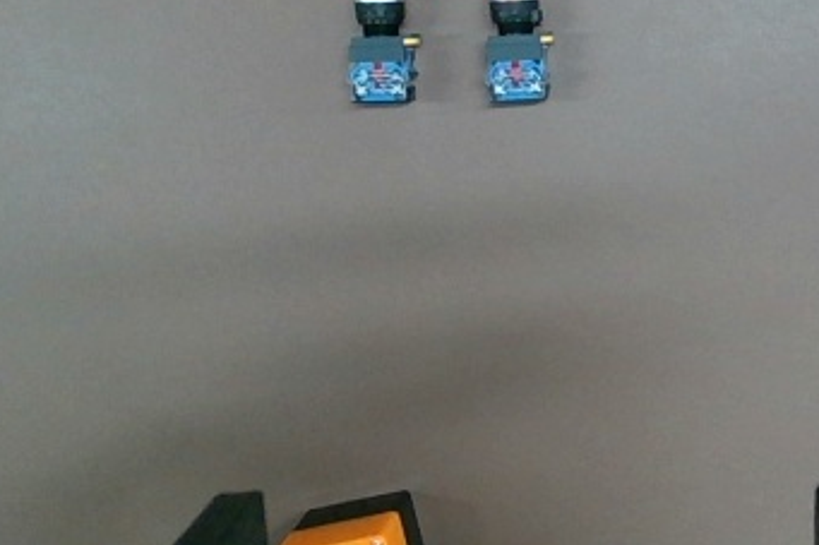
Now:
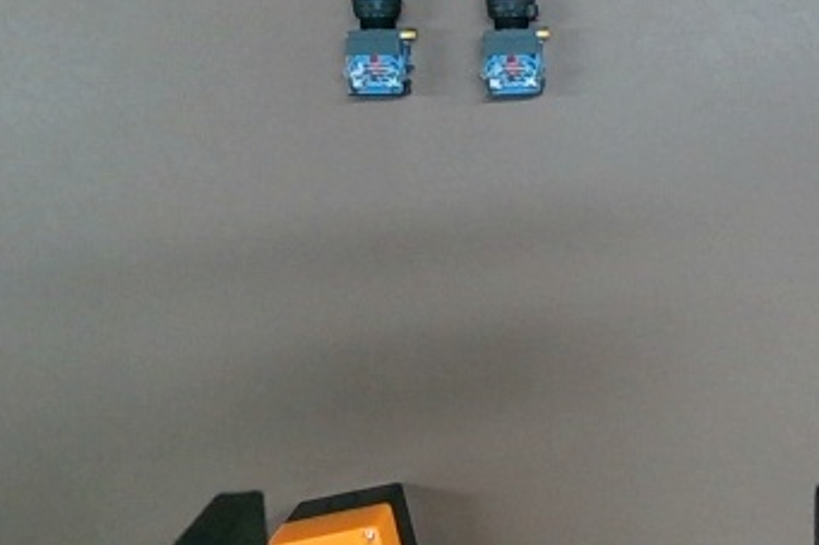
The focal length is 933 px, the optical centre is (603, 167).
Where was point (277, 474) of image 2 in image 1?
[284, 481]
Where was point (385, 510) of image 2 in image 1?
[393, 518]
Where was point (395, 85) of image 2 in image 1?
[398, 92]
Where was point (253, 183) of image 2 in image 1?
[258, 191]
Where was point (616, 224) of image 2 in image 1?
[622, 230]
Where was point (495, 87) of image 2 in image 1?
[500, 93]
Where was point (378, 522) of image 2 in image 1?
[386, 531]
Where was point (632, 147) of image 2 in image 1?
[638, 152]
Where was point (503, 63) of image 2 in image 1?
[507, 69]
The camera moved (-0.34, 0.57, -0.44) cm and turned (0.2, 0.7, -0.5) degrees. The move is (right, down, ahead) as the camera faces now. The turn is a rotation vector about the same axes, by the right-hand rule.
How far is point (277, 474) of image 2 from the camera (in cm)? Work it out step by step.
In image 1: (284, 481)
Lens distortion: small
With the camera's turn undone = (284, 481) rotated by (-0.2, -0.7, 0.5) degrees = (268, 483)
Disparity in x = 268 - 277 = -9 px, too small to triangulate
Depth: about 60.3 cm
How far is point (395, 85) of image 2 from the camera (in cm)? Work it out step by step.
In image 1: (398, 92)
Lens distortion: small
With the camera's turn undone = (398, 92) rotated by (-0.2, -0.7, 0.5) degrees = (387, 93)
Disparity in x = 387 - 395 = -8 px, too small to triangulate
Depth: about 55.3 cm
